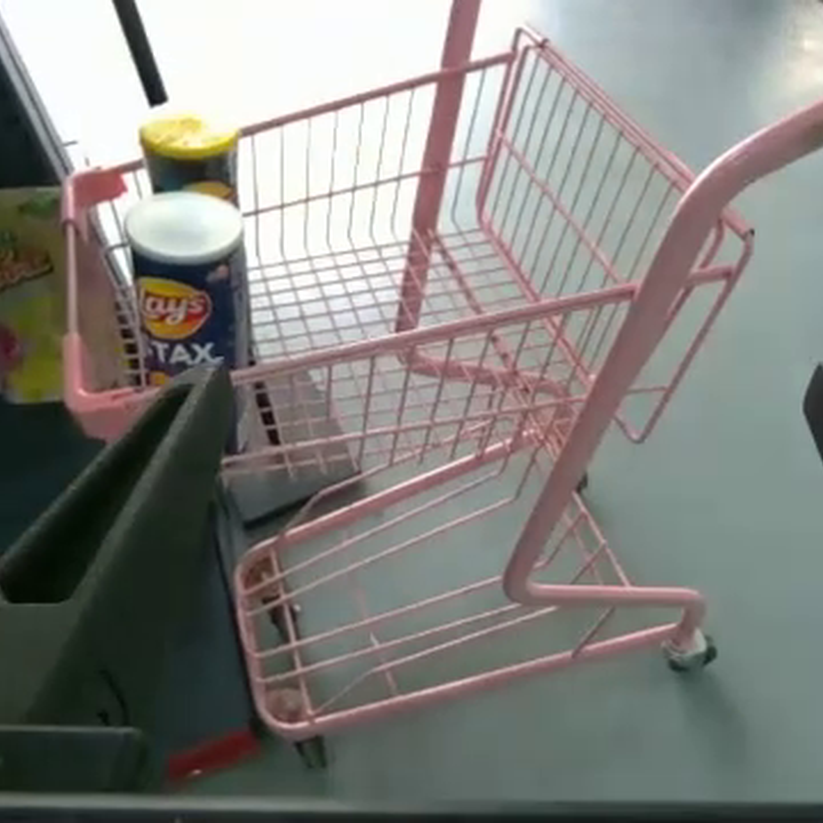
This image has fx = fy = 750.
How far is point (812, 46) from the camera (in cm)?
256.8
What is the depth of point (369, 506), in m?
1.192
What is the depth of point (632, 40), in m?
2.599
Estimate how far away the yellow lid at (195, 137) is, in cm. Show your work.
Real size ≈ 6.4 cm
Endpoints: (140, 137), (236, 137)
Apparent size = 236 - 140 = 96 px
Distance = focal length · real size / apparent size = 750 · 6.4 / 96 = 50.0 cm
